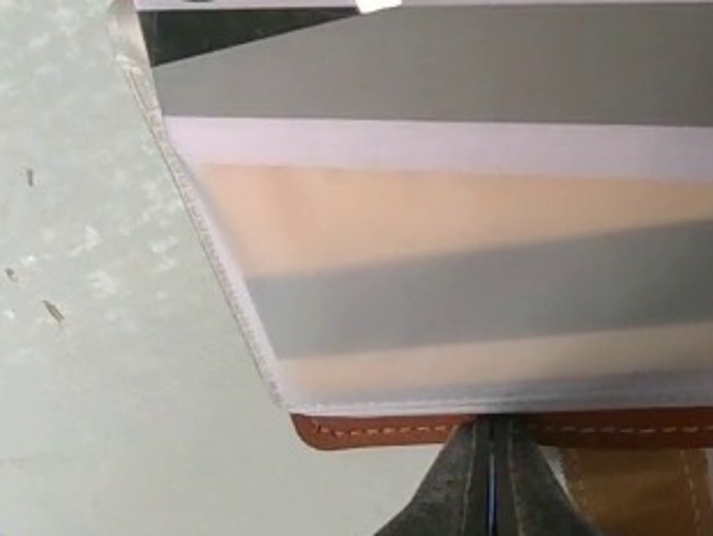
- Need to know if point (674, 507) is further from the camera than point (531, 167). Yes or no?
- yes
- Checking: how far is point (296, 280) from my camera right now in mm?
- Approximately 135 millimetres.
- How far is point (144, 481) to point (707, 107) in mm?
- I'd say 129 millimetres.
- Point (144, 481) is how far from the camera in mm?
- I'd estimate 190 millimetres.
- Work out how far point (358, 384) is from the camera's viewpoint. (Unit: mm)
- It's roughly 141 millimetres from the lens.
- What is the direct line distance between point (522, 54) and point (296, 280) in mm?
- Close to 45 millimetres.
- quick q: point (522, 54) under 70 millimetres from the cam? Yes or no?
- no
